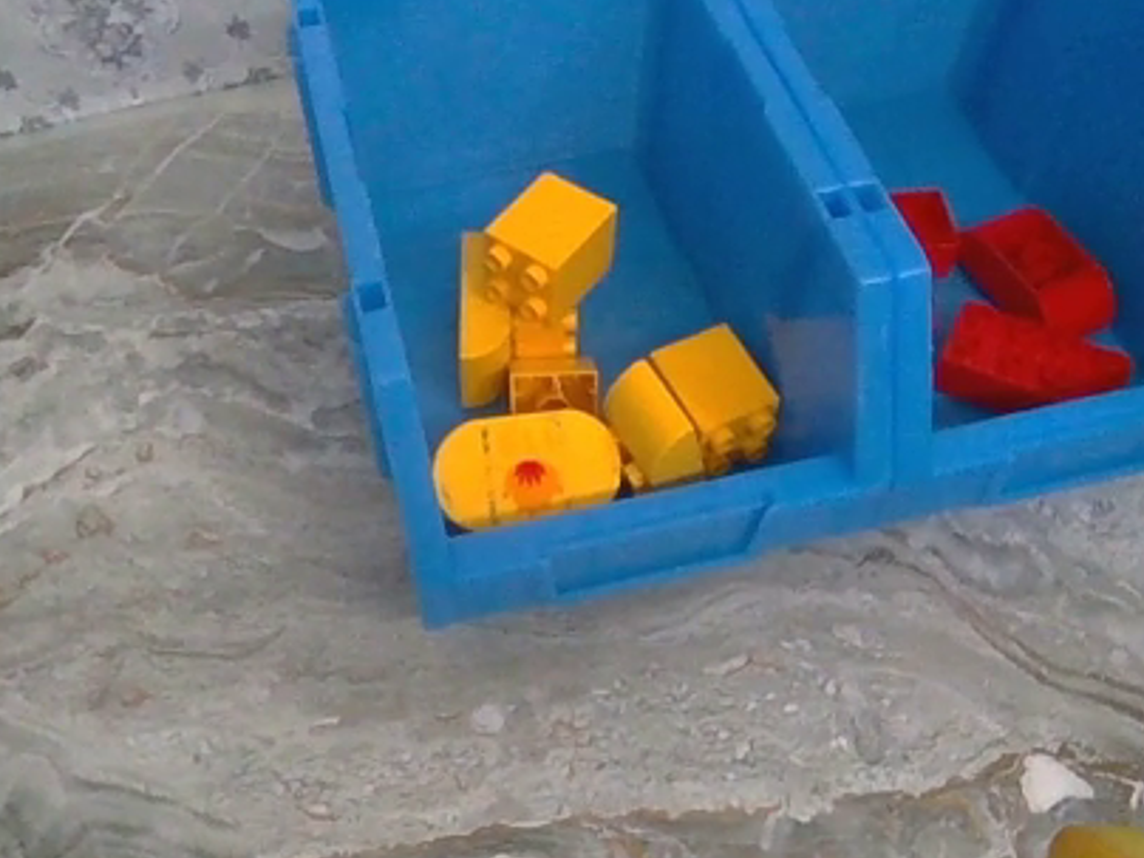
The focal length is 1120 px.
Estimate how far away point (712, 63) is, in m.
0.392
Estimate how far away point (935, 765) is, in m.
0.354
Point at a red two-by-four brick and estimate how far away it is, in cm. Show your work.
Location: (1023, 256)
Edge pixels: (986, 222), (1094, 330)
Apparent size = √((1094 - 986)² + (330 - 222)²) = 153 px
True size ≈ 6.2 cm
Distance from the camera = focal length · true size / apparent size = 1120 · 6.2 / 153 = 45.4 cm
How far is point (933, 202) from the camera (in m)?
0.443
